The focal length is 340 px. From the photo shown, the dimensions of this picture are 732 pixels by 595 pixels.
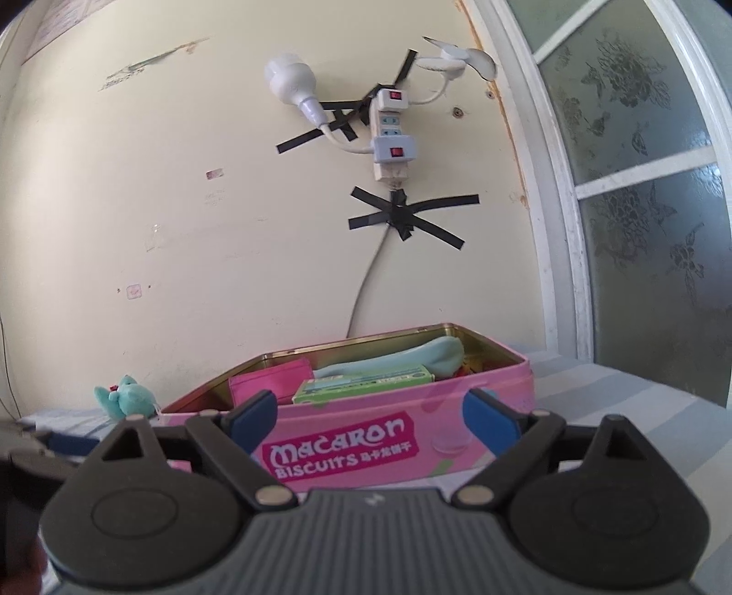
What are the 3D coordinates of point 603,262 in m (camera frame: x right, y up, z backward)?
(0.361, 0.083, -0.444)

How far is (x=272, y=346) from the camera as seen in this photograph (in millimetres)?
517

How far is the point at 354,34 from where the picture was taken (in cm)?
47.9

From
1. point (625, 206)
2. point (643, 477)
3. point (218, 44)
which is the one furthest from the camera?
point (218, 44)

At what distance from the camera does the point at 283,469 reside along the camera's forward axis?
0.207 meters

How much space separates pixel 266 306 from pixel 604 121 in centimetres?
59.2

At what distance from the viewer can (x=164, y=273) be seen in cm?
48.5

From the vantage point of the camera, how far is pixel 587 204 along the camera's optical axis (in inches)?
17.62

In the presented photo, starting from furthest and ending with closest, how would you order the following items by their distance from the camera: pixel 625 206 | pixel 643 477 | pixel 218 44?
pixel 218 44 → pixel 625 206 → pixel 643 477

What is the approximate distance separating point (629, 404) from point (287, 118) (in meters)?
0.604

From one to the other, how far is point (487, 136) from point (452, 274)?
10.55 inches

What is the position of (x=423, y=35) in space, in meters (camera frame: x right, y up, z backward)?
(0.096, 0.550, -0.494)

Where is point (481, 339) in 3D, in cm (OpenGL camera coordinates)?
(11.0, -2.5, -33.6)

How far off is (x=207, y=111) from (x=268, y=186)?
7.88 inches

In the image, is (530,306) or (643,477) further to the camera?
(530,306)

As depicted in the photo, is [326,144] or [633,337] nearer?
[633,337]

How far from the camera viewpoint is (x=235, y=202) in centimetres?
48.9

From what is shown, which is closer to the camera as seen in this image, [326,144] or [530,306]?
[326,144]

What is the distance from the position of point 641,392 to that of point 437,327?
0.975ft

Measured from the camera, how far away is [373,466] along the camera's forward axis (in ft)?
0.677

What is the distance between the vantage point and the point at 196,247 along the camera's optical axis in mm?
488

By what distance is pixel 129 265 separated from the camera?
1.559ft

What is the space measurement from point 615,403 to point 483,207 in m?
0.399
